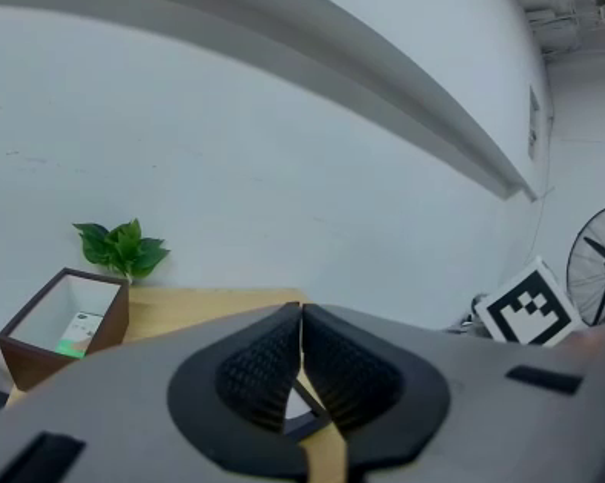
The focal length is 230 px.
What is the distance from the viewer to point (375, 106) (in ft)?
2.27

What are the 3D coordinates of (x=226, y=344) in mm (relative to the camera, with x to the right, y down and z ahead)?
(-26, 37, 79)

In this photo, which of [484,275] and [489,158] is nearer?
[489,158]

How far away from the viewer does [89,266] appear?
1.472ft

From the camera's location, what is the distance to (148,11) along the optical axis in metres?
0.32

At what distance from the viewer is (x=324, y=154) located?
661 mm

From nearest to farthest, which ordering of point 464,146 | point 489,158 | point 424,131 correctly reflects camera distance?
point 424,131
point 464,146
point 489,158

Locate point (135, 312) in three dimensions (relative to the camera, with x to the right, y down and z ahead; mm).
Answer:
(-354, 167, 444)

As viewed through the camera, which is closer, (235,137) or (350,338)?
(350,338)

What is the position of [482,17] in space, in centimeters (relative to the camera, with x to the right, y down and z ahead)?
(96.3, -109.2, 65.2)

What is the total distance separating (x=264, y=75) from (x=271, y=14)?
18.5 centimetres

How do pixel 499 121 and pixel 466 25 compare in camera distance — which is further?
pixel 499 121

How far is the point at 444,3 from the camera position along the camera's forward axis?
0.51 m

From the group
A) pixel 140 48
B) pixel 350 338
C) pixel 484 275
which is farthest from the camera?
pixel 484 275

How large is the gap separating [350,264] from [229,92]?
2.253 feet

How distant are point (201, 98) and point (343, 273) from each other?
717mm

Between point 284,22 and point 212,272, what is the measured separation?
73.3 centimetres

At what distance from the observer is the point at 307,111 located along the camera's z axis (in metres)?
0.59

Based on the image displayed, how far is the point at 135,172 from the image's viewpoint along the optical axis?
454 mm

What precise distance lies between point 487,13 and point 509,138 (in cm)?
74.8

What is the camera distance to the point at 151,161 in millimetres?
461

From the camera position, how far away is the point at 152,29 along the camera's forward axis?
343 mm

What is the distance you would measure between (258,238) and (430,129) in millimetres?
864
